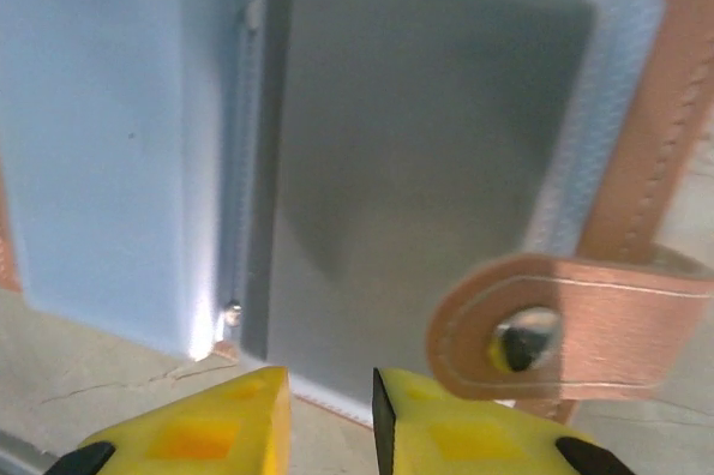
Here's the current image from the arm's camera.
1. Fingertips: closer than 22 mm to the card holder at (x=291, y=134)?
no
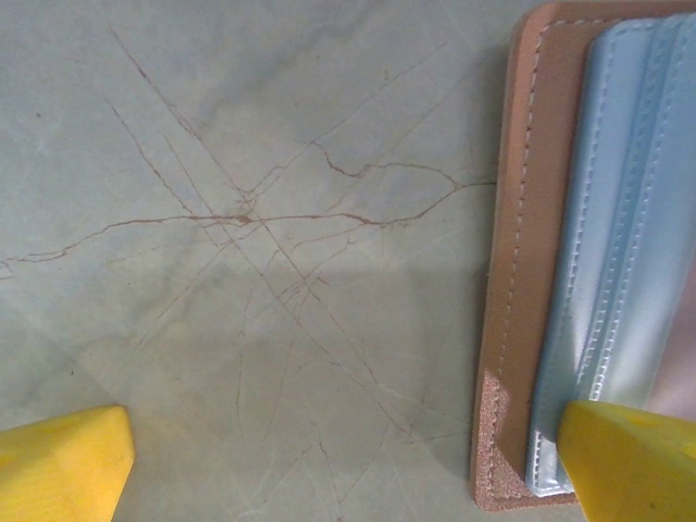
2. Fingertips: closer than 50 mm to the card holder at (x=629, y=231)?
no
